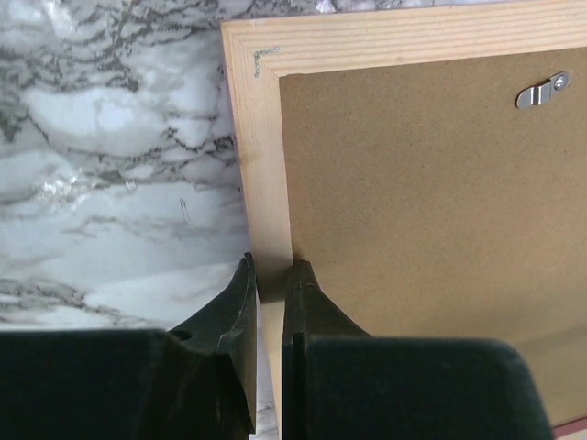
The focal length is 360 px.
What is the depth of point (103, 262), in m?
0.143
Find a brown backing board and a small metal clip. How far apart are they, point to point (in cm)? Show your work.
Brown backing board: pixel (437, 196), depth: about 15.5 cm
Small metal clip: pixel (537, 95), depth: about 14.1 cm
Offset across the image: about 5.3 cm
Depth offset = 15.5 - 14.1 = 1.4 cm
Straight-line distance = sqrt(offset across the image^2 + depth offset^2) = sqrt(5.3^2 + 1.4^2) = 5.5 cm
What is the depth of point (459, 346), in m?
0.033
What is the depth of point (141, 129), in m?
0.122
